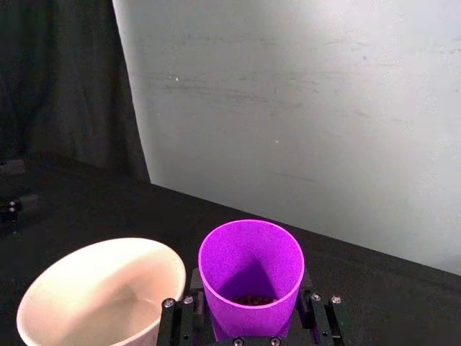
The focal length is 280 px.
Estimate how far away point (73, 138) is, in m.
0.845
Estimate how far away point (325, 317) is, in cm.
12.9
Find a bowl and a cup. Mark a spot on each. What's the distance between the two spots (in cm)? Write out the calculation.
Bowl: pixel (100, 289), depth ≈ 30.0 cm
Cup: pixel (251, 277), depth ≈ 16.9 cm
Gap in the image plane ≈ 16.3 cm
Depth gap = 30.0 − 16.9 = 13.1 cm
Distance = √(gap in the image plane² + depth gap²) = √(16.3² + 13.1²) = 20.9 cm
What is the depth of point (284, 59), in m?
0.660
